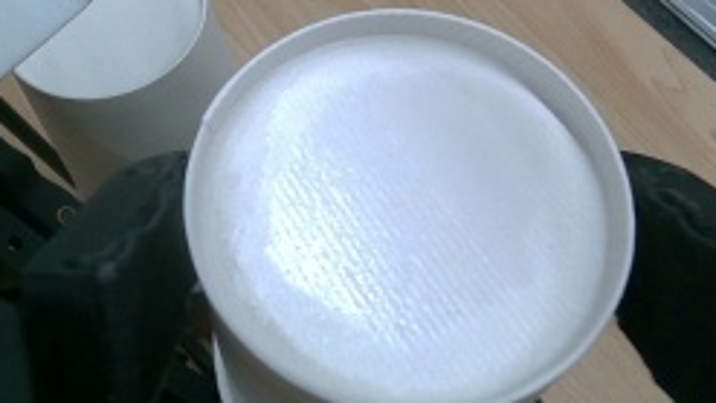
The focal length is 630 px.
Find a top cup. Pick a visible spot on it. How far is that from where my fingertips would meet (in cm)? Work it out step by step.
Where the fingertips would meet: at (392, 207), depth ~ 11.2 cm
Top cup: at (413, 218), depth ~ 8.2 cm
Forward = object depth - fingertip depth = 8.2 - 11.2 = -3.0 cm
Right of the fingertips ~ 0.0 cm
Down from the fingertips ~ -0.1 cm
Total distance = sqrt(forward**2 + right**2 + down**2) = sqrt((-3.0)**2 + 0.0**2 + (-0.1)**2) = 3.0 cm
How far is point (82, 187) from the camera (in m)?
0.195
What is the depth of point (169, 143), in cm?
17.4
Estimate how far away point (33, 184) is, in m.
0.142
